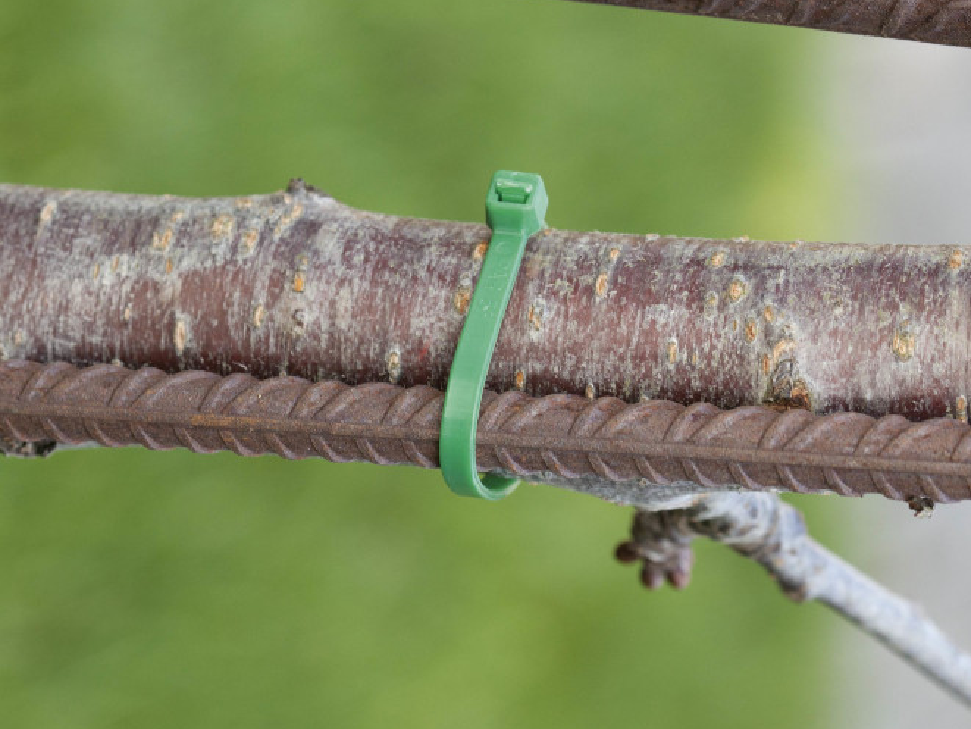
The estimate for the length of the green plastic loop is 4 cm.
